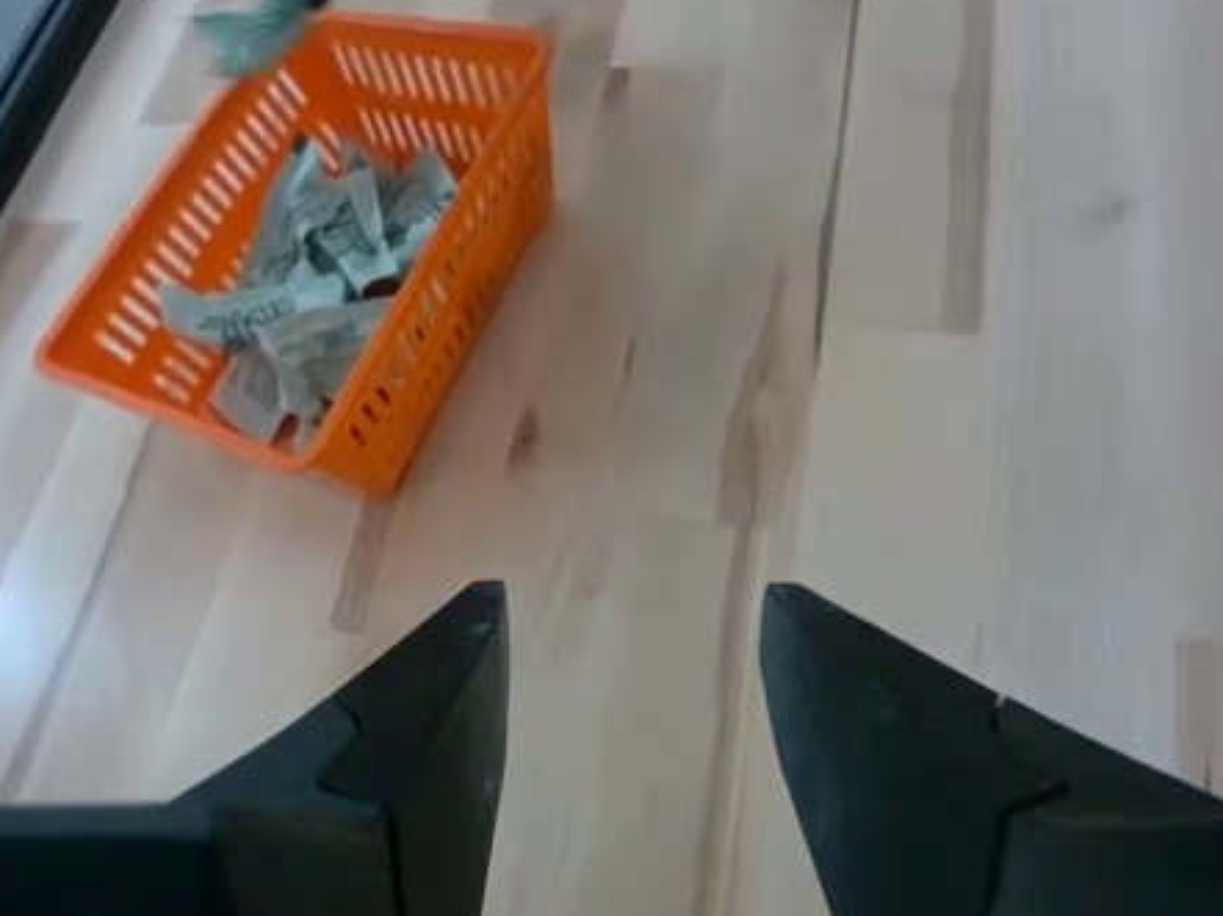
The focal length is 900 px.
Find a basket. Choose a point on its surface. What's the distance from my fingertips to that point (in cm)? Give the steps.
Where the fingertips would meet: at (639, 622), depth ≈ 11.0 cm
Basket: at (397, 81), depth ≈ 30.6 cm
Forward = object depth - fingertip depth = 30.6 - 11.0 = 19.6 cm
Right of the fingertips ≈ -6.4 cm
Down from the fingertips ≈ -15.1 cm
Straight-line distance = √(forward² + right² + down²) = √(19.6² + (-6.4)² + (-15.1)²) = 25.6 cm
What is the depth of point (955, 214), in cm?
26.7
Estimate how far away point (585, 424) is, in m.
0.271
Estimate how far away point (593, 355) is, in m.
0.281
